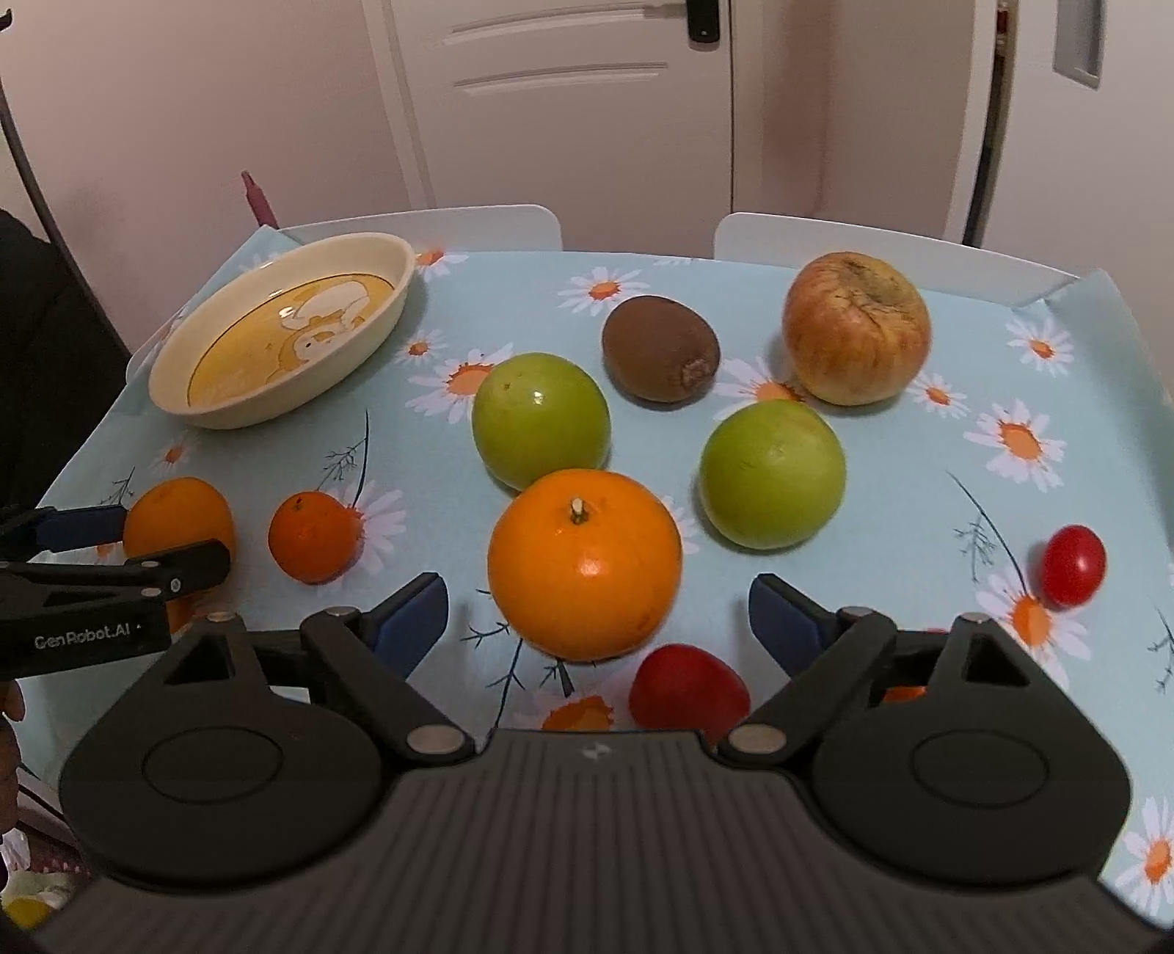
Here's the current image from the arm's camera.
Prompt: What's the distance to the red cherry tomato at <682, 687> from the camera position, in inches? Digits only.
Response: 6

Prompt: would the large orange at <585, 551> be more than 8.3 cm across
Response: no

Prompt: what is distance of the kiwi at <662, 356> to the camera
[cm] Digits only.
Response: 23

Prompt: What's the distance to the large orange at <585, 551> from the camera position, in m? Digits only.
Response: 0.15

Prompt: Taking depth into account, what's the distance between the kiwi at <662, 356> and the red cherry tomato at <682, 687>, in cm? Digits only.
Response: 14

